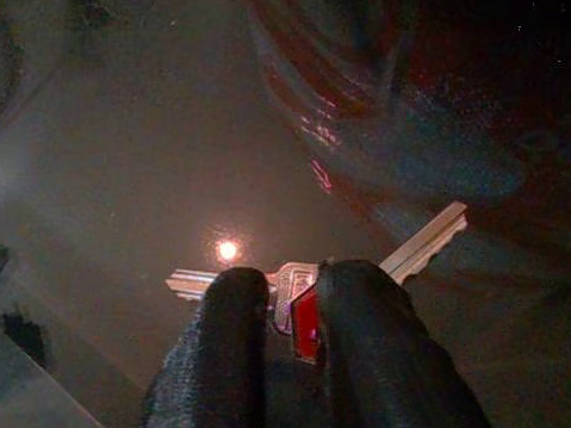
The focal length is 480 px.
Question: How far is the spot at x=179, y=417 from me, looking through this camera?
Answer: 2in

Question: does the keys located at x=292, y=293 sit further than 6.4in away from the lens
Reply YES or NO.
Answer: NO

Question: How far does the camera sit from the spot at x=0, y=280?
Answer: 6in

